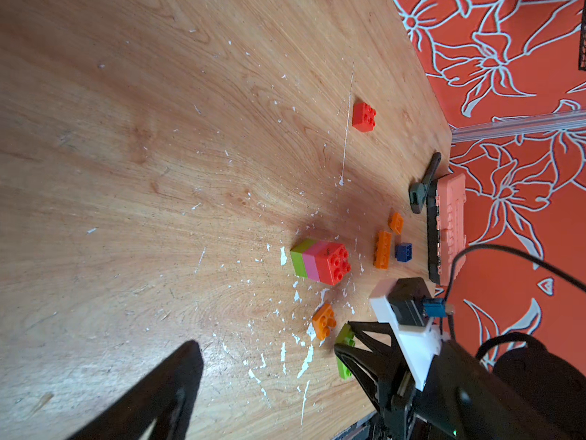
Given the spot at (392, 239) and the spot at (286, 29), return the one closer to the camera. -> spot at (286, 29)
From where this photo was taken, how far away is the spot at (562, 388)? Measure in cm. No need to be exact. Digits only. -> 14
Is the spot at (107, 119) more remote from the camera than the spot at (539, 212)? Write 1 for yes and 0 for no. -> 0
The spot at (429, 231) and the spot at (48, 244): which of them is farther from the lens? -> spot at (429, 231)
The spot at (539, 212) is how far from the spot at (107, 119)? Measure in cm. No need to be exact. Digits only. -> 96
